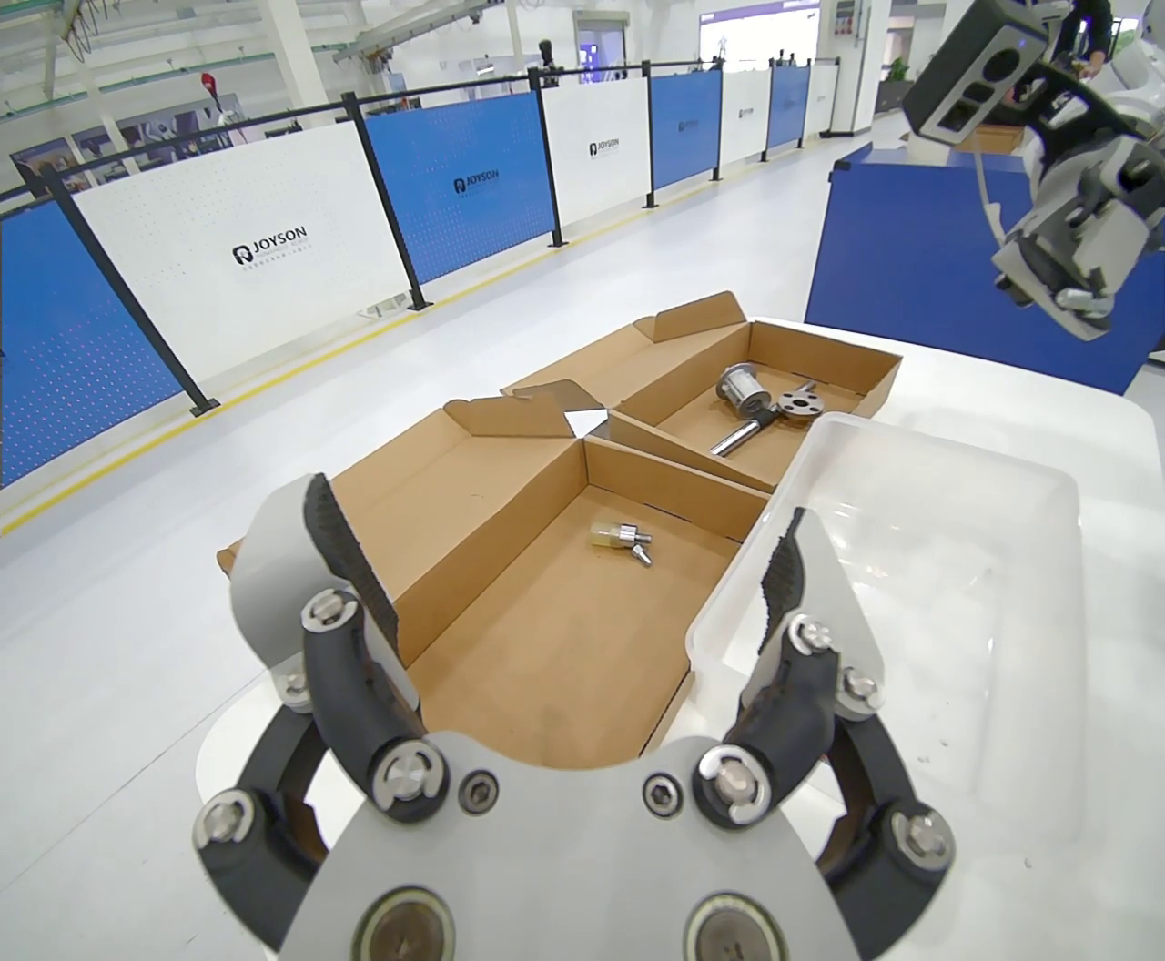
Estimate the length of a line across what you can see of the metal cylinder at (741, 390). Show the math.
True size ≈ 7.4 cm
Opposite edges: (728, 369), (757, 415)
Size in pixels = √((757 - 728)² + (415 - 369)²) = 54 px
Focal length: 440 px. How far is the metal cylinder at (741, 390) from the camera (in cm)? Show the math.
Depth = focal length · true size / size in pixels = 440 · 7.4 / 54 = 60.3 cm
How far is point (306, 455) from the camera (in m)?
1.80
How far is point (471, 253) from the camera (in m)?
3.05
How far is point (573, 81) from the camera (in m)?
3.34
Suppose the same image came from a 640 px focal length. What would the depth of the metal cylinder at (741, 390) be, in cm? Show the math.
Depth = focal length · true size / size in pixels = 640 · 7.4 / 54 = 87.7 cm
